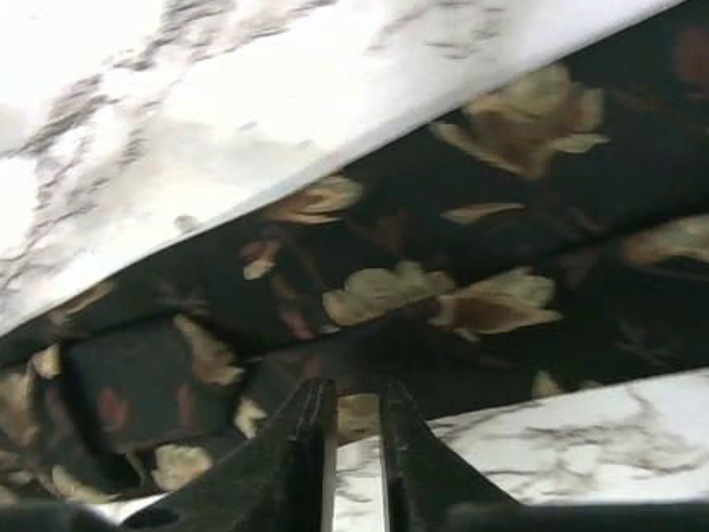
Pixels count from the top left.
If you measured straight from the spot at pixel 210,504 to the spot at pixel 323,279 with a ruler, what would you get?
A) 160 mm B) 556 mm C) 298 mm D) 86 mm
D
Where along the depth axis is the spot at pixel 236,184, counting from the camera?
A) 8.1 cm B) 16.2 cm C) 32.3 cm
B
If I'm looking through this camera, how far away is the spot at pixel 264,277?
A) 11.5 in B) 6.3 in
B
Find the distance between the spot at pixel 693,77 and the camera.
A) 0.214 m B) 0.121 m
B
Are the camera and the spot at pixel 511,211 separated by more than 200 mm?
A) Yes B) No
B
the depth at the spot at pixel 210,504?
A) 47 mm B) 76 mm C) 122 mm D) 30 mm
B
